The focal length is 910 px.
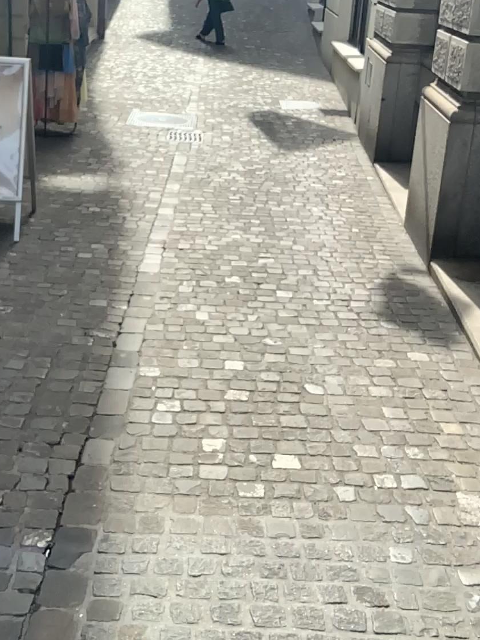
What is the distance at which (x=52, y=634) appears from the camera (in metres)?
2.39

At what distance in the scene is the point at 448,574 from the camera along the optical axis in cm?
274

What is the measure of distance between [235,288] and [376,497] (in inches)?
80.2

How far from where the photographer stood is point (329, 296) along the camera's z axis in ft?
16.4

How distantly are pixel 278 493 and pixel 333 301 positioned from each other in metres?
2.00

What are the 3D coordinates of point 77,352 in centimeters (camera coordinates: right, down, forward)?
(-72, 15, 406)

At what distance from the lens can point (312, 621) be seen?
2.50 m

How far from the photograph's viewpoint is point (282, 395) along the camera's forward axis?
3.82 metres

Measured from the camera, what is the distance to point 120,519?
2904mm

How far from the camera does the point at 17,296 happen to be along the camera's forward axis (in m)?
4.60

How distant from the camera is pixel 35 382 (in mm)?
3755

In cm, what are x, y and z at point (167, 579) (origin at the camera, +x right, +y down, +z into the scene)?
(-21, 73, 264)

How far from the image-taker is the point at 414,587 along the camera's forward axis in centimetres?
267

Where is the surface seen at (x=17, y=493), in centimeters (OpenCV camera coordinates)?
(-72, 56, 299)
